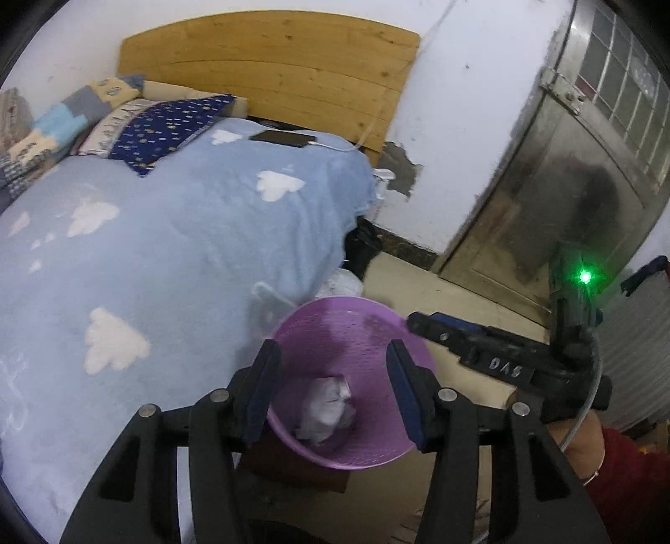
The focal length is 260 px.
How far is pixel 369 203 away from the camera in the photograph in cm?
61.6

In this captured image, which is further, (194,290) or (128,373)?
(194,290)

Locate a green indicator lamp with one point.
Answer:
[585, 276]

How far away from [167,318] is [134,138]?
0.541 meters

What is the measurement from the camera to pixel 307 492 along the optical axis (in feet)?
1.328

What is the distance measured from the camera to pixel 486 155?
625mm

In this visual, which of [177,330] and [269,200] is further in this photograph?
[269,200]

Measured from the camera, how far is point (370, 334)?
35.8 cm

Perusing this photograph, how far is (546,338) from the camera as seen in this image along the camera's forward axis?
3.068 ft

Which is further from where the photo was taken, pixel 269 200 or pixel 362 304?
pixel 269 200

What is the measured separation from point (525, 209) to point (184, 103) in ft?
3.708

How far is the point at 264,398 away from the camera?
0.079 metres

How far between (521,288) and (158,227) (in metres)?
1.231

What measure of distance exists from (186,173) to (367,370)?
0.510 metres

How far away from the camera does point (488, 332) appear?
199 mm

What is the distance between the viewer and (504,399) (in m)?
0.670

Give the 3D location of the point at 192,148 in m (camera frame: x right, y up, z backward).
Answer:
(-0.343, 0.316, -0.498)

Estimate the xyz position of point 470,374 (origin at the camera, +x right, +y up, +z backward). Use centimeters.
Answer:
(44.6, -31.2, -71.3)
